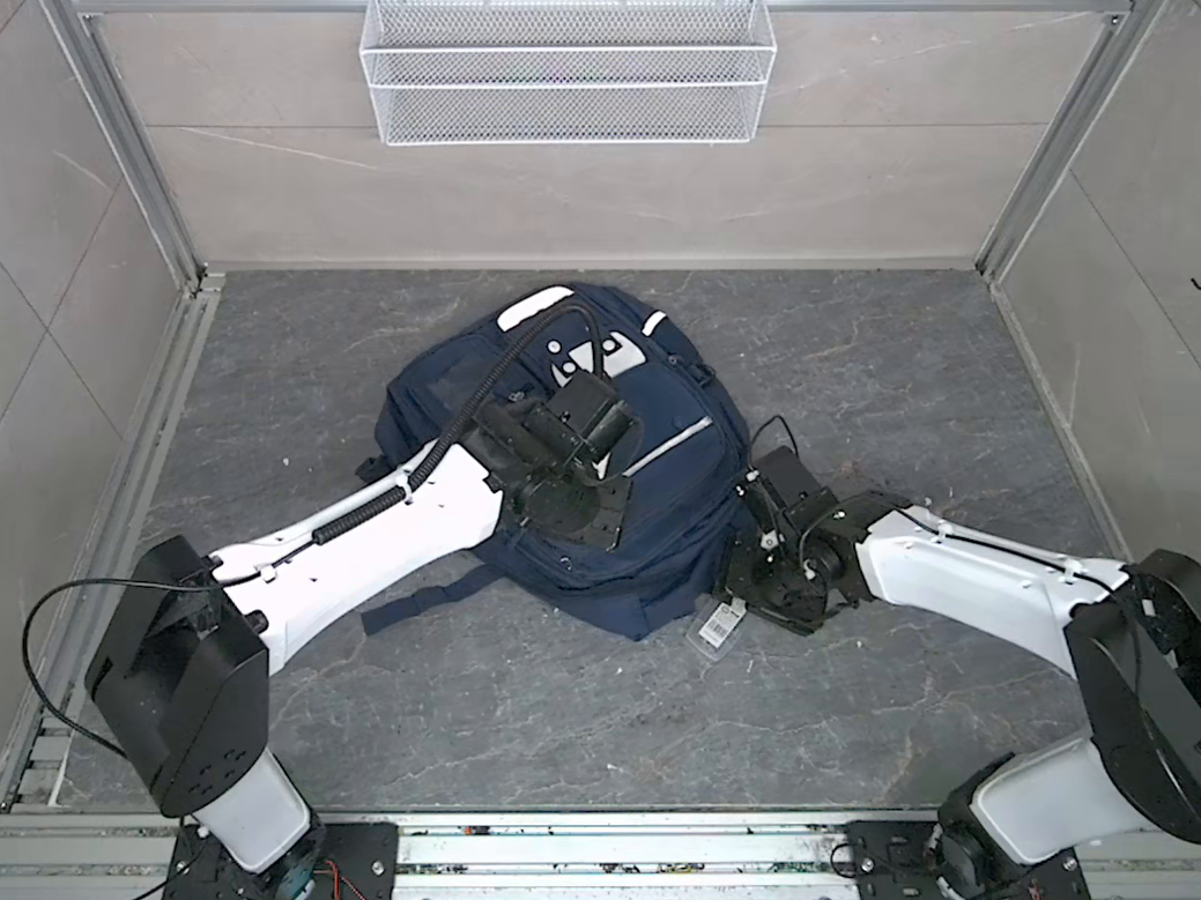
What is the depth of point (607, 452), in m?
0.664
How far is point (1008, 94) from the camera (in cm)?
105.6
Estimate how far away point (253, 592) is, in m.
0.456
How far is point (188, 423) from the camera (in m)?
1.067
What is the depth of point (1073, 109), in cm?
105.0
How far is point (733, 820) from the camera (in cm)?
79.0
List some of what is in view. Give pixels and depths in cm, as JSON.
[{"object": "white wire mesh basket", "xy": [431, 81], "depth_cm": 95.6}]
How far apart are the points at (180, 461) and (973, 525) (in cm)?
94.6
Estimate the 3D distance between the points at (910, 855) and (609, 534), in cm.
40.1
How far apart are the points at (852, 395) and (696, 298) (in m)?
0.250
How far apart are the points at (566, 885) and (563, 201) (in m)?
0.815
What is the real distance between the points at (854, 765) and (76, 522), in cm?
89.7
